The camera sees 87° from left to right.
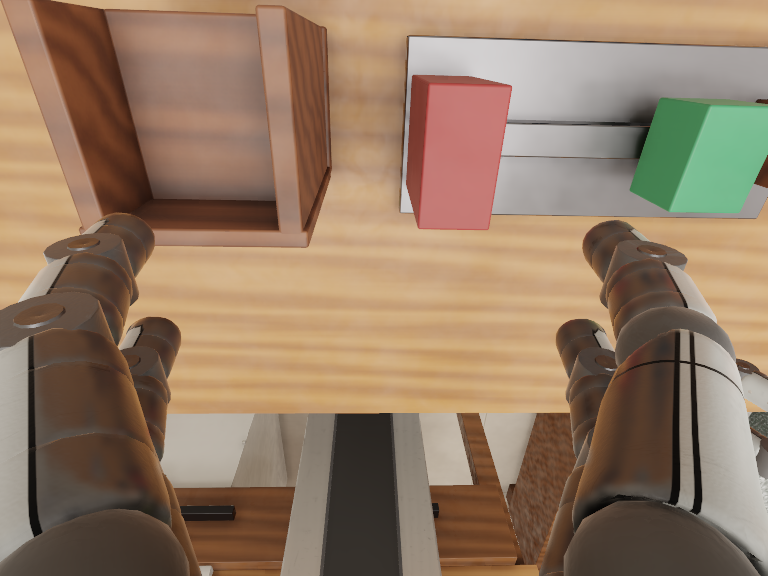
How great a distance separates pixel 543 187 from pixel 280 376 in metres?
0.401

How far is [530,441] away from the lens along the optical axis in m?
1.673

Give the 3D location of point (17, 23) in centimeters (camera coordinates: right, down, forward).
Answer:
(-17.6, -12.7, 19.6)

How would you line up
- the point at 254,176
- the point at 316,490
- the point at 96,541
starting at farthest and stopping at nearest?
the point at 316,490
the point at 254,176
the point at 96,541

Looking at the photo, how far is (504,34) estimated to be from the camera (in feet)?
1.190

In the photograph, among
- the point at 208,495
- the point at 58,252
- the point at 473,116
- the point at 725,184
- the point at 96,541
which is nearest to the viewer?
the point at 96,541

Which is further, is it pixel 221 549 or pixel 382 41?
pixel 221 549

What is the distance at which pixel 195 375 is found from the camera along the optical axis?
0.548 meters

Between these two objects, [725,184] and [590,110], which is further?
[590,110]

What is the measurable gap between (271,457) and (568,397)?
1602mm

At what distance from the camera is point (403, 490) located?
82.8 centimetres

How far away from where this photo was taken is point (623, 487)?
0.047 metres

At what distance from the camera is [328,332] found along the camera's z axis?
51.9 cm

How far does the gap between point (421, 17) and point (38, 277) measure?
0.371 metres

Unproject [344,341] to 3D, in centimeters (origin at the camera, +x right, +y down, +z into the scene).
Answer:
(-5.1, 6.9, 52.7)

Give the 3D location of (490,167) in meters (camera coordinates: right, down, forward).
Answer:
(0.075, -0.085, 0.287)

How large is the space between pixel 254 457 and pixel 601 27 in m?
1.359

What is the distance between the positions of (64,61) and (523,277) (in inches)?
17.52

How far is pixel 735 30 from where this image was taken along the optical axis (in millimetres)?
366

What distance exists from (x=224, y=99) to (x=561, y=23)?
11.74 inches

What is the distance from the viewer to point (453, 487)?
1.062m

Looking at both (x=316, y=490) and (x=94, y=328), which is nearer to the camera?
(x=94, y=328)

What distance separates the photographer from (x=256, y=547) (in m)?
0.921
